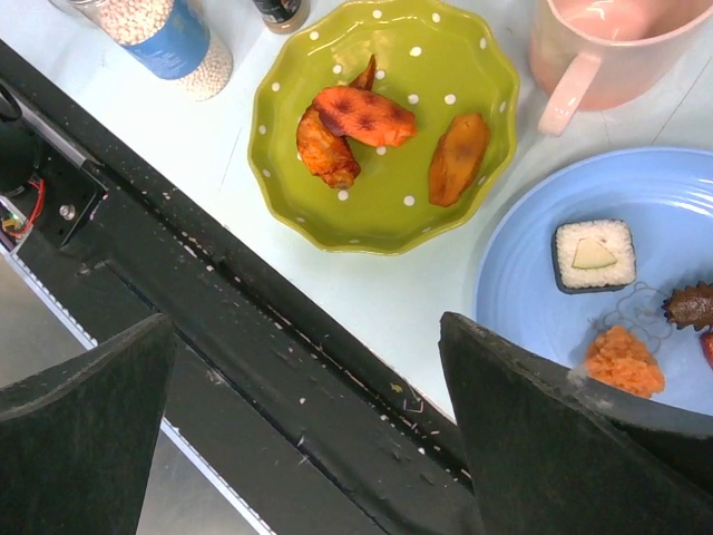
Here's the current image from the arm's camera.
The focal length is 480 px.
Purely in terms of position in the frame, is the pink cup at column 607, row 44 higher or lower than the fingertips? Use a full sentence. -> In the frame, the pink cup at column 607, row 44 appears higher than the fingertips.
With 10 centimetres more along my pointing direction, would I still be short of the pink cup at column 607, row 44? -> Yep.
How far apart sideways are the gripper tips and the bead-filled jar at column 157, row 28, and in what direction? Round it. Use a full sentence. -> In the left-right direction, the bead-filled jar at column 157, row 28 is displaced from the claw by 10 centimetres left.
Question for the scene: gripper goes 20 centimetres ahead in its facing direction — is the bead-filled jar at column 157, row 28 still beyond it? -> Yep.
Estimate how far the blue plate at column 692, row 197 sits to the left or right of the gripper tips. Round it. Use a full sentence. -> To line the gripper up with the blue plate at column 692, row 197, it needs to move 23 centimetres right.
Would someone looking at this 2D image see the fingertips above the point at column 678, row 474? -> Yep.
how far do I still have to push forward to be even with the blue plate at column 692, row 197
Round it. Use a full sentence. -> The fingertips would draw even with the blue plate at column 692, row 197 after a forward move of 13 centimetres.
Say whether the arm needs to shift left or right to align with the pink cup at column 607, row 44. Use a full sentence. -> For alignment with the pink cup at column 607, row 44, the direction of travel is right.
